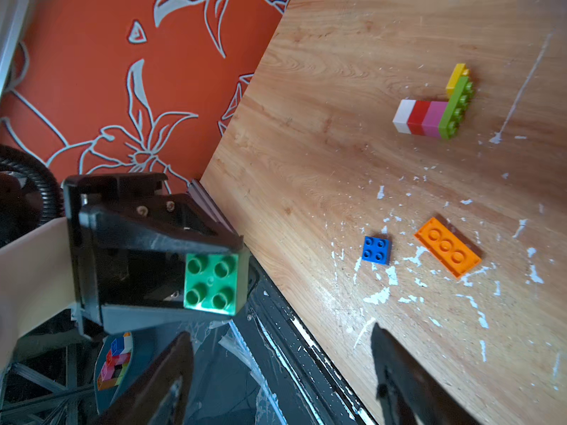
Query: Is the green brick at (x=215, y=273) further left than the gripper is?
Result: yep
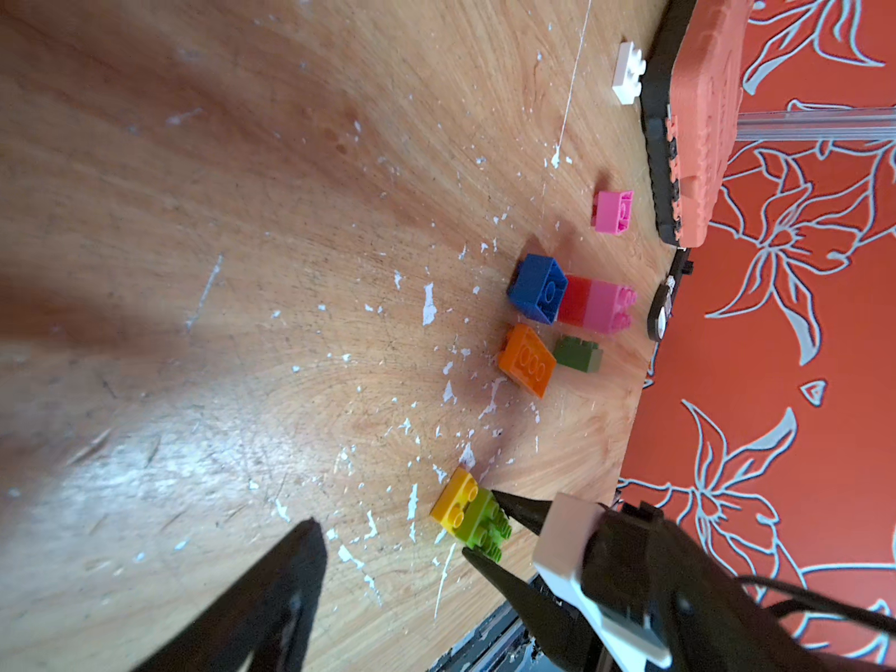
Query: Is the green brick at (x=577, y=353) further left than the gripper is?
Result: nope
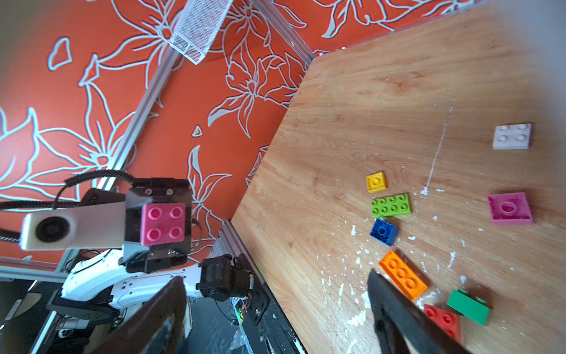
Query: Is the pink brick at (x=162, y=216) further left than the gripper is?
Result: yep
